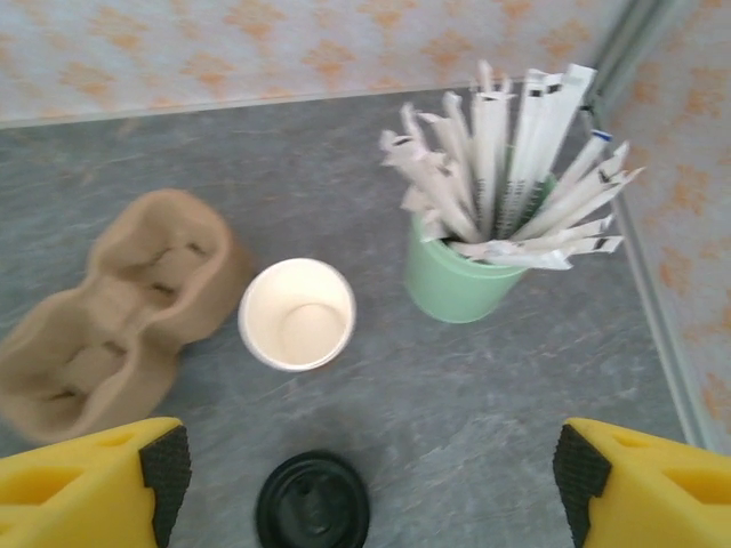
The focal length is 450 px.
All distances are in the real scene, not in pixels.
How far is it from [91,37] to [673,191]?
2.132ft

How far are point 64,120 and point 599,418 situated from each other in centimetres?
69.1

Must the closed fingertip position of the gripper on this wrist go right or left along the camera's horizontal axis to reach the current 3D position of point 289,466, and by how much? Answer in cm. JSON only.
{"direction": "left", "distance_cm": 6.4}

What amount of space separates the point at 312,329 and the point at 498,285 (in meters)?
0.182

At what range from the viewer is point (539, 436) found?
1.353 ft

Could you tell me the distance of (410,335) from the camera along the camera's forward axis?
447 mm

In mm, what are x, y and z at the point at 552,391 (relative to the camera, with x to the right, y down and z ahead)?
(175, 116, 426)

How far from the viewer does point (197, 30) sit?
0.476m

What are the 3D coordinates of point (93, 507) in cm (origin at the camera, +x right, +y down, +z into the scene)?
(-4.0, 3.4, 6.4)

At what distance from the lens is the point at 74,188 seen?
0.513 m

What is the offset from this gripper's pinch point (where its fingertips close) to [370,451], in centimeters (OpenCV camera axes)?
(0.0, 13.2, 31.6)

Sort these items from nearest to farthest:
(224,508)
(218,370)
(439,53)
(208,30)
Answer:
(224,508), (218,370), (208,30), (439,53)

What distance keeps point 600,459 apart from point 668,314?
509mm

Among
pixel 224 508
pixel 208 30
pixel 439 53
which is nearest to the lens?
pixel 224 508

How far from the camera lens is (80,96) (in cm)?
54.2

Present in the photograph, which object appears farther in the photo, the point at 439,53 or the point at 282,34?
the point at 439,53

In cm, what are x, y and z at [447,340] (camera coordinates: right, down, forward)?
(7.7, 7.0, 44.5)

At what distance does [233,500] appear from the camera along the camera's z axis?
1.302 feet

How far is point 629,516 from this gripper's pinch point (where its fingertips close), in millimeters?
47

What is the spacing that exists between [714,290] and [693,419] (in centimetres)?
13.0

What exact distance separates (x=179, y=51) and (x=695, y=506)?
22.81 inches

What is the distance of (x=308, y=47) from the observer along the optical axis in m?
0.509

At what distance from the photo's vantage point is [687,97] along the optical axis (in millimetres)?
453

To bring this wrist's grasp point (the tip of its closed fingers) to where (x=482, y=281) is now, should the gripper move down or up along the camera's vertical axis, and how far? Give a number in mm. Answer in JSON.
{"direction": "up", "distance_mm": 27}

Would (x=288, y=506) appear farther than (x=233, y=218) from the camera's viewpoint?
No

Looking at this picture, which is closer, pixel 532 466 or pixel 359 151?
pixel 532 466

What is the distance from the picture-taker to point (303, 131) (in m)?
0.536
